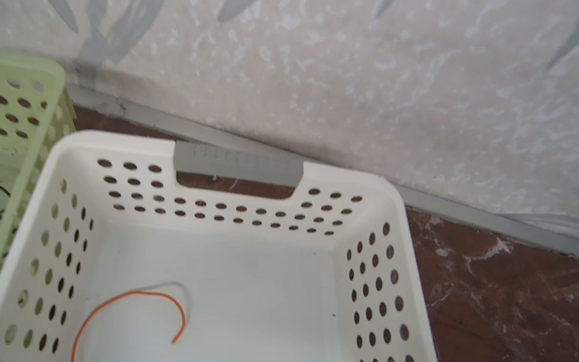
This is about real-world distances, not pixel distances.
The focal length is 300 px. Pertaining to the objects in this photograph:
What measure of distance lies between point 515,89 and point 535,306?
18.2 cm

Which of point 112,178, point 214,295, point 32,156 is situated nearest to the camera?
point 32,156

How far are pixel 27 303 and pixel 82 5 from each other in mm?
228

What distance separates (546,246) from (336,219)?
0.28 metres

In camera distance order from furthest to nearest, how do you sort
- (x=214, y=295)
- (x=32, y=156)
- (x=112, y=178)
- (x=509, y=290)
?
(x=509, y=290) → (x=214, y=295) → (x=112, y=178) → (x=32, y=156)

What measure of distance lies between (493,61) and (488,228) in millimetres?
177

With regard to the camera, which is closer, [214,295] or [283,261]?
[214,295]

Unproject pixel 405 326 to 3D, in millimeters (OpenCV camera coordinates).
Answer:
(65, 79, 178)

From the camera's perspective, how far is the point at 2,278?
11.3 centimetres

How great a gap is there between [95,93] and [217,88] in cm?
13.0

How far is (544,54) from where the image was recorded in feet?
0.81

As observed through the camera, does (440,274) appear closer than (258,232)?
No

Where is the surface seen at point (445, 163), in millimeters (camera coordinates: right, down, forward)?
(153, -14, 334)

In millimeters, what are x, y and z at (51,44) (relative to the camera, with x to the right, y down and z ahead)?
(-226, -120, 272)

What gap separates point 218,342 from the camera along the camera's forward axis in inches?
7.81

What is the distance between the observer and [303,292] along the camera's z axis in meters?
0.23

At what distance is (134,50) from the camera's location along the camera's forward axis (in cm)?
27.0

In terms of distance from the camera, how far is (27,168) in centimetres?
14.1

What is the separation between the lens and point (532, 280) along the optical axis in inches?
12.45

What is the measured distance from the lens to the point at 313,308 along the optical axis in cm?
23.2

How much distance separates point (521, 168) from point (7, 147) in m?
0.46

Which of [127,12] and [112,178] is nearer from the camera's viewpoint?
[112,178]

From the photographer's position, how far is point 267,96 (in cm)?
29.3
